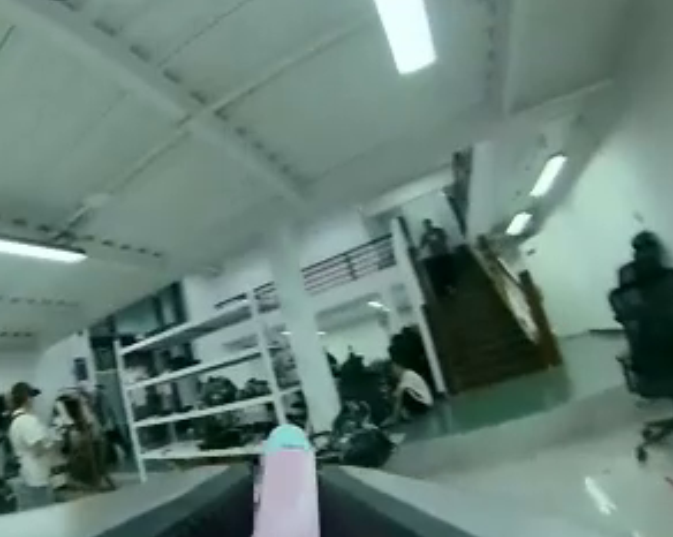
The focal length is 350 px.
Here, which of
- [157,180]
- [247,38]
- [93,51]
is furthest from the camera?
[157,180]

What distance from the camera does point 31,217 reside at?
2.301 metres

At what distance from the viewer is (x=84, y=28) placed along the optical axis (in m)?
1.269

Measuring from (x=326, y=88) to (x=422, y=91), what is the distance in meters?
0.893

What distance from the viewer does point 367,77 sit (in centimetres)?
250.1

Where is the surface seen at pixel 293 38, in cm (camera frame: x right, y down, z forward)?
(-22.1, -144.1, 196.6)

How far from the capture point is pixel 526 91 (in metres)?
3.109

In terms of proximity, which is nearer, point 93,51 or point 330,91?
point 93,51

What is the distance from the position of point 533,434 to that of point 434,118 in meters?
3.067

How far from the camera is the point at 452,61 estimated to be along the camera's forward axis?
2580 mm

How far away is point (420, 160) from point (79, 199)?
3163 millimetres

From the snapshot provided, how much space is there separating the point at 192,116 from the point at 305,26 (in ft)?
2.970

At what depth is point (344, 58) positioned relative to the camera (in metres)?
2.263

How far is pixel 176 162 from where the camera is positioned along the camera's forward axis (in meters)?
2.529

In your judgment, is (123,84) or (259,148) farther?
(259,148)

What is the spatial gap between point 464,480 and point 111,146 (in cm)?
387.2

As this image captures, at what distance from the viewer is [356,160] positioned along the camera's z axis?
3.543m

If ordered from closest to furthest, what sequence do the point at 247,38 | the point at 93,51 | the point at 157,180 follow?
the point at 93,51, the point at 247,38, the point at 157,180

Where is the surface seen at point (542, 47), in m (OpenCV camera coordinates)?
(1.787, -1.860, 2.563)

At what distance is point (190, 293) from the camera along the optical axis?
401.7cm

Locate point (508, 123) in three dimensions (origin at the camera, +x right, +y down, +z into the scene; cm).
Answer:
(174.0, -145.0, 330.6)

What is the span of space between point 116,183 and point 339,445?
9.122ft

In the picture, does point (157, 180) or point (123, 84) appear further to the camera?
point (157, 180)
